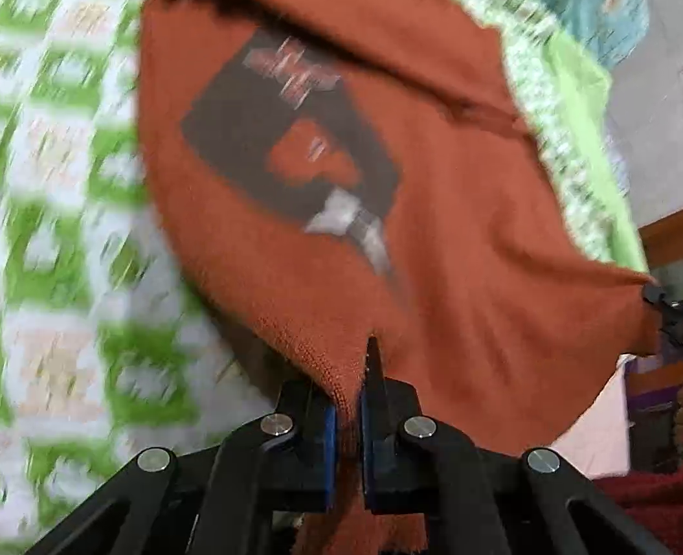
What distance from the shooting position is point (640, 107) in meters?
1.364

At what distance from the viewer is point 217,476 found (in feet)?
0.230

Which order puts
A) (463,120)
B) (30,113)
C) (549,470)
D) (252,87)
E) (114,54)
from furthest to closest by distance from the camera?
(463,120) → (252,87) → (114,54) → (30,113) → (549,470)

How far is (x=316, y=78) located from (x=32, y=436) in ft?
0.911

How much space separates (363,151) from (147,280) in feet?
0.570

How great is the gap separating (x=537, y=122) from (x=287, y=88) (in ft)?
1.356

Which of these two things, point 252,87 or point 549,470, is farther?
point 252,87

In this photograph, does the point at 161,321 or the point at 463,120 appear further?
the point at 463,120

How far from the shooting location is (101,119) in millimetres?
160

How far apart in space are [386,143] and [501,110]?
22.4 centimetres

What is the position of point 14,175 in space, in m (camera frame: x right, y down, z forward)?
(-0.143, -0.040, 0.126)

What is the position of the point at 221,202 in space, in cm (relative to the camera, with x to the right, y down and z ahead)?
(-5.8, -3.5, 18.2)

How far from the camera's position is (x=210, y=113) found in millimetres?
205

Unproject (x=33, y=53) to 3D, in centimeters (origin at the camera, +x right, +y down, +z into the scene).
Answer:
(-16.2, -11.1, 13.6)

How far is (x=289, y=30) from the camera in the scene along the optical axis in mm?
258

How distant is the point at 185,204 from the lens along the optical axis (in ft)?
0.564

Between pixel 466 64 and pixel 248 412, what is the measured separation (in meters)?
0.439

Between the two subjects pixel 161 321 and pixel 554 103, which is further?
pixel 554 103

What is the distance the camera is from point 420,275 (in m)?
0.262

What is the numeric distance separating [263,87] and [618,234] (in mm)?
675

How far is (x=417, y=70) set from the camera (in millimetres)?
338

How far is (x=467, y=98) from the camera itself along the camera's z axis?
15.01 inches

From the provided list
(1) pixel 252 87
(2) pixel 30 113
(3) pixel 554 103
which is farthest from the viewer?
(3) pixel 554 103
